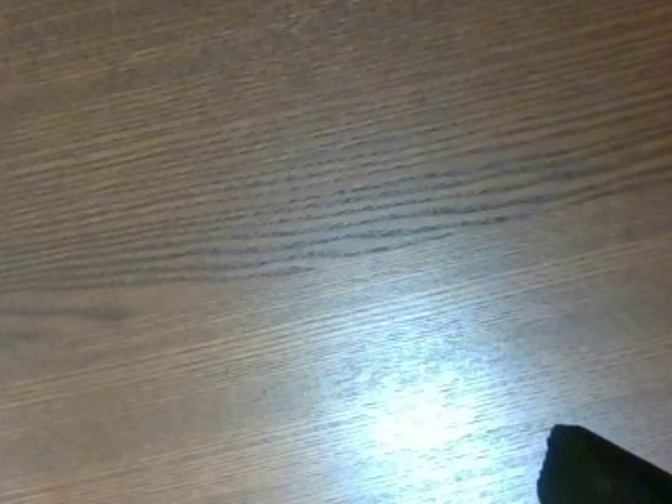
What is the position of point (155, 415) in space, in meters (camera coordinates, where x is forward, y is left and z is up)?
(0.258, 0.077, -0.070)

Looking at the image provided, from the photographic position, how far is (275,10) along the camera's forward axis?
0.212 meters

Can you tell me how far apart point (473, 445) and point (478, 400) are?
0.025 metres

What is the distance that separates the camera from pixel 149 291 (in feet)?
0.780

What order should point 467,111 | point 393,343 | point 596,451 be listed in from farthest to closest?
point 393,343, point 467,111, point 596,451

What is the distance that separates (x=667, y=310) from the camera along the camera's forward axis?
0.297 metres

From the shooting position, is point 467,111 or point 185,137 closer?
point 185,137

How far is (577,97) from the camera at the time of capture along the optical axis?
251 mm

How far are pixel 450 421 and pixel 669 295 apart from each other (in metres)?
0.110

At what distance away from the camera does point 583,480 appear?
9.1cm

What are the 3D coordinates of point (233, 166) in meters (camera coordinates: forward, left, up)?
(0.228, 0.039, 0.032)

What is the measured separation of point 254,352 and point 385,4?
0.145 m

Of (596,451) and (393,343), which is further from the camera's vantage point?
(393,343)

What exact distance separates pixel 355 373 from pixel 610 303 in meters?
0.115

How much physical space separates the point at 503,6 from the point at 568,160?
6.7 centimetres

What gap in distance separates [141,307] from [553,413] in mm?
194

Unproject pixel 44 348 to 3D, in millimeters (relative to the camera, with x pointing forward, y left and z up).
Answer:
(236, 117, -40)

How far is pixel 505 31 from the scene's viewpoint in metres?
0.235

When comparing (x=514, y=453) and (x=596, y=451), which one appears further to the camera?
(x=514, y=453)

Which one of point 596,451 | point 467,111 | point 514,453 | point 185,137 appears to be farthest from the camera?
point 514,453

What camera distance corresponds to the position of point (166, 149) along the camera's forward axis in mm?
220

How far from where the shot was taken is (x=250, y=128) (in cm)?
22.5

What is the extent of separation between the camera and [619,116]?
0.258 meters
